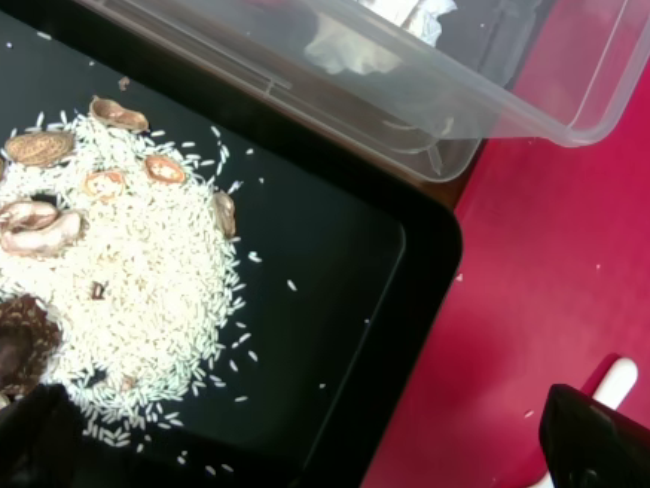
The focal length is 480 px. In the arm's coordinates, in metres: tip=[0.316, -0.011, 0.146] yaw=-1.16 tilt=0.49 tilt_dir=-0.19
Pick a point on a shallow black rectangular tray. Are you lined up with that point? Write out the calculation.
Shallow black rectangular tray: at (345, 231)
Going straight down, the gripper lands at: (221, 288)
Gap right in the picture ~ 0.066 m
Gap up in the picture ~ 0.029 m
Picture right, in the arm's axes = (cos(yaw), sin(yaw)) = (cos(-1.16), sin(-1.16)) = (0.399, -0.917)
Picture up, in the arm's axes = (-sin(yaw), cos(yaw)) = (0.917, 0.399)
Move = gap right * picture right + gap up * picture up = 0.066 * (0.399, -0.917) + 0.029 * (0.917, 0.399) = (0.053, -0.049) m
Target = tip + move = (0.316, -0.011) + (0.053, -0.049) = (0.369, -0.060) m
Distance to move = sqrt(0.053**2 + (-0.049)**2) = 0.072 m
Lined up (within 0.02 m)? 0.072 >= 0.02, so no
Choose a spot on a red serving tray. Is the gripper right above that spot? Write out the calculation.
Red serving tray: at (626, 229)
Going straight down, the gripper lands at: (221, 288)
Gap right in the picture ~ 0.266 m
Gap up in the picture ~ 0.030 m
Picture right, in the arm's axes = (cos(yaw), sin(yaw)) = (cos(-1.16), sin(-1.16)) = (0.399, -0.917)
Picture up, in the arm's axes = (-sin(yaw), cos(yaw)) = (0.917, 0.399)
Move = gap right * picture right + gap up * picture up = 0.266 * (0.399, -0.917) + 0.030 * (0.917, 0.399) = (0.134, -0.232) m
Target = tip + move = (0.316, -0.011) + (0.134, -0.232) = (0.450, -0.243) m
Distance to move = sqrt(0.134**2 + (-0.232)**2) = 0.268 m
Lined up (within 0.02 m)? 0.268 >= 0.02, so no
